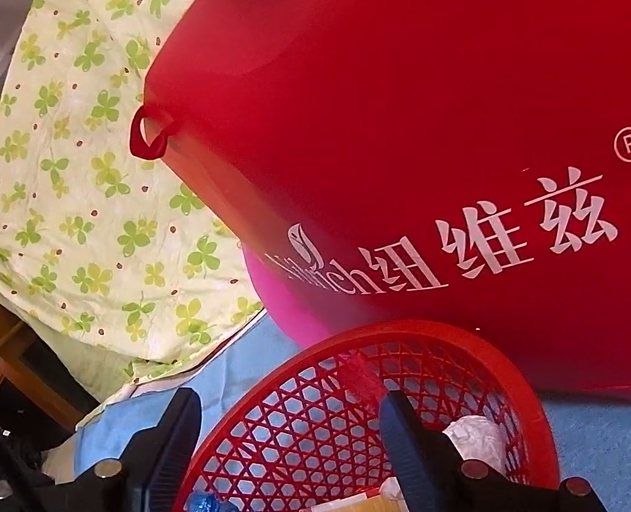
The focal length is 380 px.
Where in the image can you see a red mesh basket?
(408,338)

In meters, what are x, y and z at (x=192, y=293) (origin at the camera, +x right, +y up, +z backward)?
(-0.316, -0.093, -0.929)

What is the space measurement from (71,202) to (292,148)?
3.511ft

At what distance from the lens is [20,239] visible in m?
0.94

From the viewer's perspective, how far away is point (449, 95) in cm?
11.3

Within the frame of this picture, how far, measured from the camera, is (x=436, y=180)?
5.48 inches

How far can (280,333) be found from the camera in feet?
2.14

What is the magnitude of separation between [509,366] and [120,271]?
41.62 inches

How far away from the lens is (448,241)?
15.7cm

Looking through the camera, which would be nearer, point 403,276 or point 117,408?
point 403,276

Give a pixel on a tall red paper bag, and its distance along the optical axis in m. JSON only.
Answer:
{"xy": [433, 139], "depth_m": 0.127}

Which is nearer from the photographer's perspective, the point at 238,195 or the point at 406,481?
the point at 406,481

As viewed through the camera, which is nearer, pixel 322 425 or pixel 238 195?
pixel 238 195

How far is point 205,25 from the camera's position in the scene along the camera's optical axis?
0.396ft

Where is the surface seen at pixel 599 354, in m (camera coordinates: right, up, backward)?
(0.155, -0.047, -0.155)

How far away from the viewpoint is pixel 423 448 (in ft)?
0.26

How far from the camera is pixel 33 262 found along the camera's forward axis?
949 millimetres

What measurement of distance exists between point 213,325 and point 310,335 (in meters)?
0.50

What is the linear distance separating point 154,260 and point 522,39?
1035mm
